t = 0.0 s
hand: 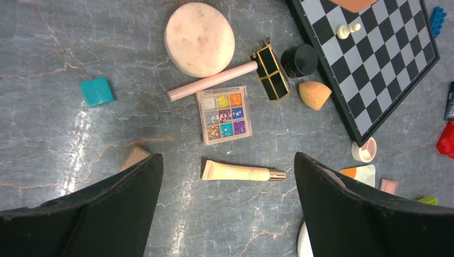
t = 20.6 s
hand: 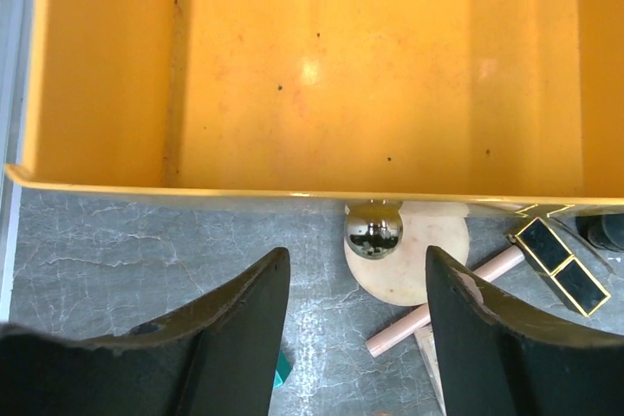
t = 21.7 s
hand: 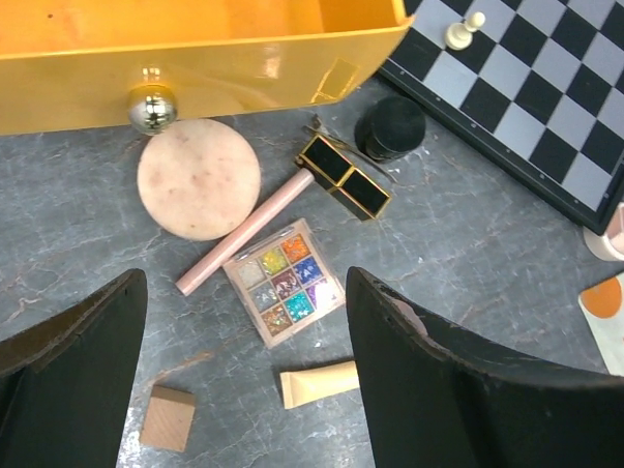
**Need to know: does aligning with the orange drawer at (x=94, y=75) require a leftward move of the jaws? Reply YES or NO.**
YES

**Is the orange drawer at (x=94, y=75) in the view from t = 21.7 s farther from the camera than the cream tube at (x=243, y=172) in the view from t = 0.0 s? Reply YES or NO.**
NO

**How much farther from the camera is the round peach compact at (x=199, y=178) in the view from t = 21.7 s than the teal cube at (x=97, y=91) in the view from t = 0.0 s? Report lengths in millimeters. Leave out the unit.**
93

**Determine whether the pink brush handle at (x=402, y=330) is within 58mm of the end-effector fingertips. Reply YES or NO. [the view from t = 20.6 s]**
NO

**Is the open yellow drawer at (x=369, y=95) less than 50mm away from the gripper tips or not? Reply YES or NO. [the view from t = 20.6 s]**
NO

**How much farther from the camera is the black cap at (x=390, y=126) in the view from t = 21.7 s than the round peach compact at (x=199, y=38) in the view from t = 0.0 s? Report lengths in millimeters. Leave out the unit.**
46

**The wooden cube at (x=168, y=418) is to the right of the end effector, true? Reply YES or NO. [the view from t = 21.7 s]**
NO

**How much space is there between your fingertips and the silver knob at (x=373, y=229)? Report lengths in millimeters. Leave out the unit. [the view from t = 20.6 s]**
17

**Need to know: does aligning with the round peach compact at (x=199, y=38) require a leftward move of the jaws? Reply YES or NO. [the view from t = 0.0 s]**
YES

